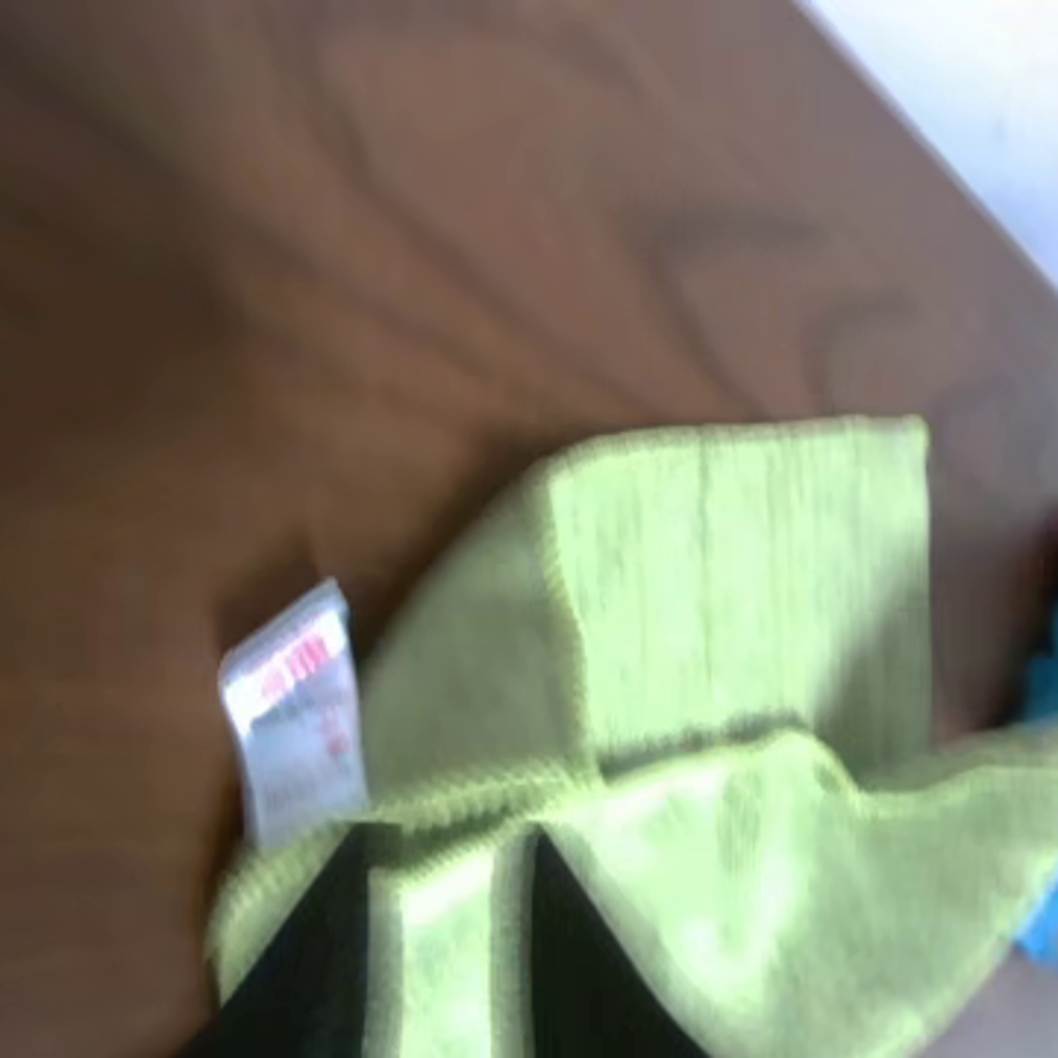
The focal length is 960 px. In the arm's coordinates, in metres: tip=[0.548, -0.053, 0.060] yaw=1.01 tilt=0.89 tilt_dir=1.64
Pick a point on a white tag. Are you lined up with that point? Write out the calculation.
White tag: pixel (292, 692)
Going straight down, the gripper lands at: (111, 759)
Error right in the picture ~ 0.031 m
Error up in the picture ~ 0.007 m
Picture right, in the arm's axes = (cos(yaw), sin(yaw)) = (cos(1.01), sin(1.01)) = (0.532, 0.847)
Picture up, in the arm's axes = (-sin(yaw), cos(yaw)) = (-0.847, 0.532)
Move = error right * picture right + error up * picture up = 0.031 * (0.532, 0.847) + 0.007 * (-0.847, 0.532) = (0.011, 0.030) m
Target = tip + move = (0.548, -0.053) + (0.011, 0.030) = (0.559, -0.023) m
Distance to move = sqrt(0.011**2 + 0.030**2) = 0.032 m
Lined up (within 0.02 m)? 0.032 >= 0.02, so no
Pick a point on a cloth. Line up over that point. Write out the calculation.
Cloth: pixel (650, 665)
Going straight down, the gripper lands at: (111, 759)
Error right in the picture ~ 0.138 m
Error up in the picture ~ 0.004 m
Picture right, in the arm's axes = (cos(yaw), sin(yaw)) = (cos(1.01), sin(1.01)) = (0.532, 0.847)
Picture up, in the arm's axes = (-sin(yaw), cos(yaw)) = (-0.847, 0.532)
Move = error right * picture right + error up * picture up = 0.138 * (0.532, 0.847) + 0.004 * (-0.847, 0.532) = (0.070, 0.119) m
Target = tip + move = (0.548, -0.053) + (0.070, 0.119) = (0.618, 0.066) m
Distance to move = sqrt(0.070**2 + 0.119**2) = 0.138 m
Lined up before the move (within 0.02 m)? 0.138 >= 0.02, so no
